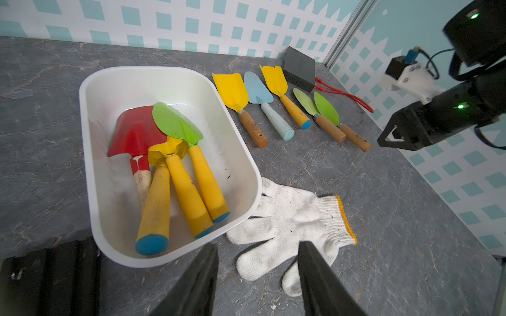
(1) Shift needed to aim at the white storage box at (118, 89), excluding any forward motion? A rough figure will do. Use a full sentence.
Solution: Centering the claw on the white storage box means moving it 19 cm to the left and 5 cm up.
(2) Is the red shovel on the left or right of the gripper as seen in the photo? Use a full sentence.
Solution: Horizontally, the red shovel is offset from the gripper to the left.
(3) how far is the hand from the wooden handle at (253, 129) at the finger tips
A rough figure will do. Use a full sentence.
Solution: The wooden handle at (253, 129) lies roughly 24 cm from the fingertips.
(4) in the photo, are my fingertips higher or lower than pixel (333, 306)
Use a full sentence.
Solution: The fingertips are higher in the photo.
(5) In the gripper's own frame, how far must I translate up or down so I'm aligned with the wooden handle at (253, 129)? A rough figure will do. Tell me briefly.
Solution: Move the gripper 2 cm down.
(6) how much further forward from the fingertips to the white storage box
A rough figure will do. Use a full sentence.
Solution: Along where the gripper points, the separation between its tips and the white storage box is 20 cm.
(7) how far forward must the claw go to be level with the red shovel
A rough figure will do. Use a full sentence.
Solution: Ignoring sideways offset, the red shovel is ahead of the fingertips along the approach axis by 16 cm.
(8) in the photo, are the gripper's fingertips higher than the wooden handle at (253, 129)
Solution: No.
